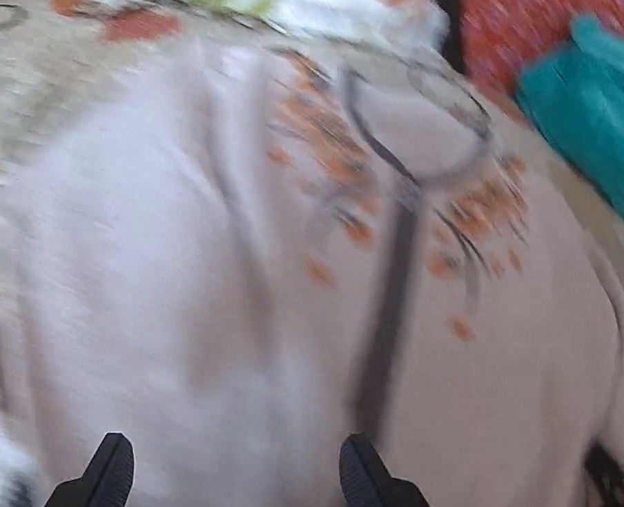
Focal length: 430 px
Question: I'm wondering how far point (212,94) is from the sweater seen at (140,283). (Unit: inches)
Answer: 7.9 inches

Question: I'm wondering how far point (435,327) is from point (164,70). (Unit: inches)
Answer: 11.9 inches

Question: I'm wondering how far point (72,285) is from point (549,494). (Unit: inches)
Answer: 11.0 inches

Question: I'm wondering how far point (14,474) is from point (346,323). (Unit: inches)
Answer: 6.9 inches

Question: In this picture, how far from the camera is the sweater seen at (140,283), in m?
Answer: 0.198 meters

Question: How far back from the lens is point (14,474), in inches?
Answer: 4.8 inches

